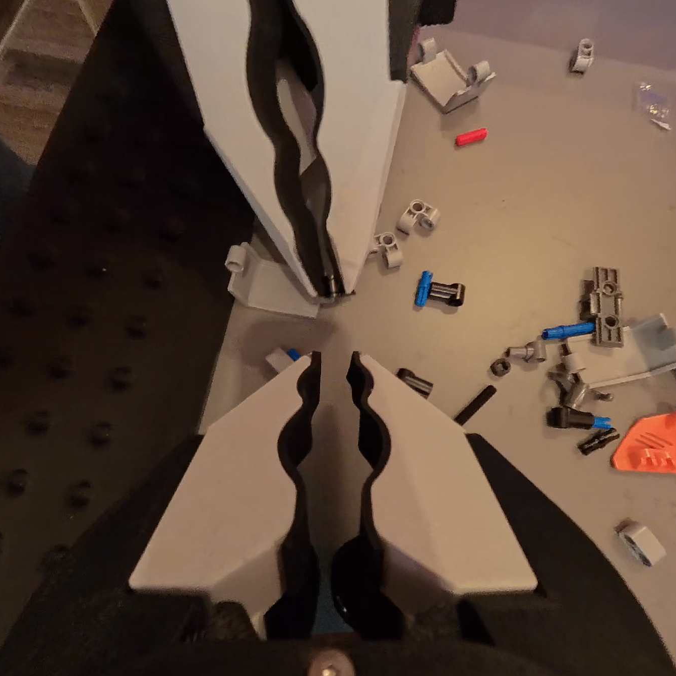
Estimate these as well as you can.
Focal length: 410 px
Is the red pin seen at (470, 137) out past 50 centimeters from the camera? Return a boolean. -> False
What's the distance from my viewpoint to the surface at (512, 299) in centimetres? Tell me briefly. -> Around 19.3 centimeters.
Distance of the surface at (619, 399) from the lens in centimetres? Answer in a sentence. -> It's roughly 17.4 centimeters from the lens.
Can you tell how far the surface at (14, 509) is from the camera in centimetres? Tell me briefly. -> Somewhere near 13.2 centimeters.
Can you tell if the surface at (330, 431) is more than 20 centimeters away from the camera? Return a boolean. -> False
camera to the surface at (236, 7) distance pls
Answer in centimetres. Tell me briefly. -> 12.4 centimeters.
Is the surface at (665, 373) nearer the camera than the surface at (209, 55), or is it the reverse? Tell me briefly. -> The surface at (209, 55).
